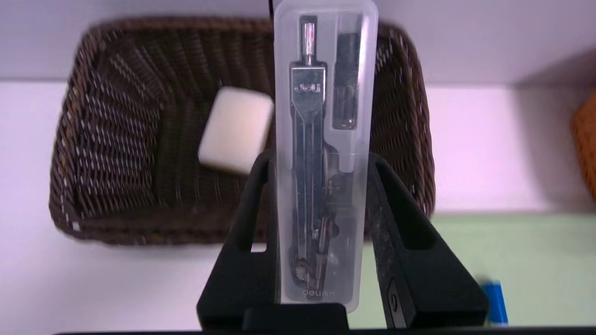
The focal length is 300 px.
[INFO] distance from the spot at pixel <558, 238> to the spot at pixel <198, 93> (millimeters): 426
[INFO] the spot at pixel <98, 231> ↔ the spot at pixel <308, 284> distance (millimeters): 167
[INFO] sensor-to-spot at pixel <81, 221> distance (millimeters): 220
